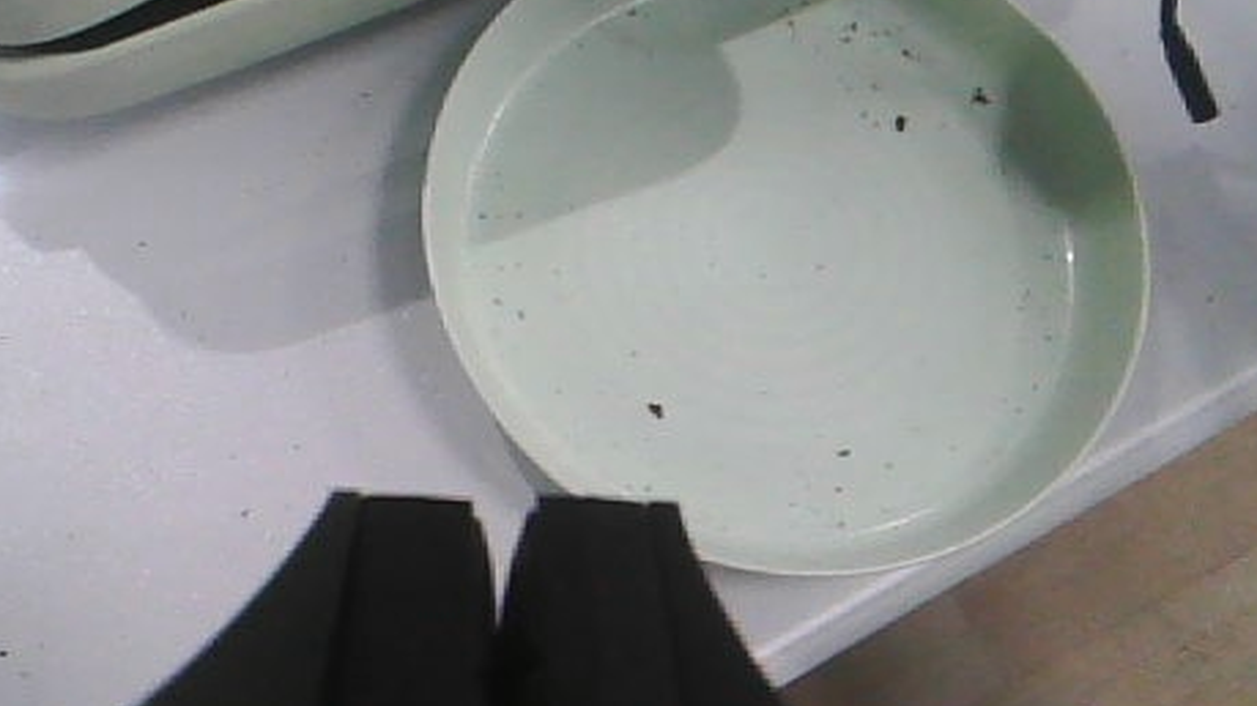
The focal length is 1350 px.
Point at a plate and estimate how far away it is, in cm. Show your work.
Pixel: (787, 247)
Opposite edges: (455, 78), (1114, 401)
Span in pixels = sqrt((1114 - 455)^2 + (401 - 78)^2) = 734 px
Physical span: about 18.7 cm
Depth = focal length * physical span / span in pixels = 1350 * 18.7 / 734 = 34.4 cm
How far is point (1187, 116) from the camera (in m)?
0.390
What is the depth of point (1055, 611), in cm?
110.1
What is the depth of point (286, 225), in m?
0.364
